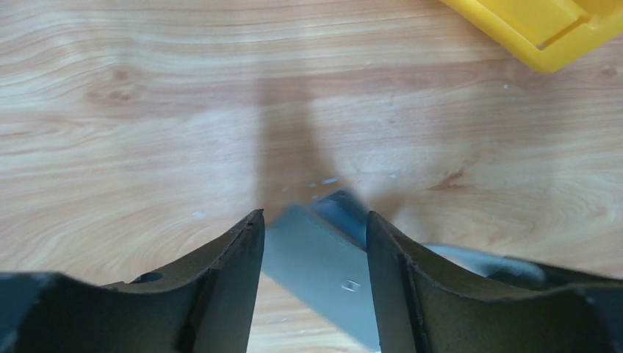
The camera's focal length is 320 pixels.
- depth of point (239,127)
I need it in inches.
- 6.9 in.
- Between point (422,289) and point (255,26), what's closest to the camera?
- Point (422,289).
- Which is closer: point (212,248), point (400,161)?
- Point (212,248).
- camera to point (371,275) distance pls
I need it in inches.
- 5.1 in.
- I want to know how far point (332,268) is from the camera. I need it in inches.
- 7.2 in.
